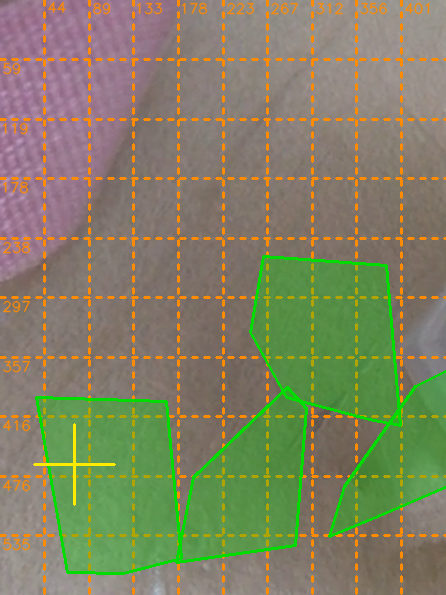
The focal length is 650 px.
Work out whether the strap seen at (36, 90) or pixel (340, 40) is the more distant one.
Pixel (340, 40)
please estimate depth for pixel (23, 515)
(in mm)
75 mm
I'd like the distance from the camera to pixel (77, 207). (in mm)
79 mm
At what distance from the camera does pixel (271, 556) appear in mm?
82 mm
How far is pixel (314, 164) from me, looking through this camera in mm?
91 mm
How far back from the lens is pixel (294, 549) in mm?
83 mm
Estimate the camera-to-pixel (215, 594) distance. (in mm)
80 mm
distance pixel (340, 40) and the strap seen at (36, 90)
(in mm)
46 mm
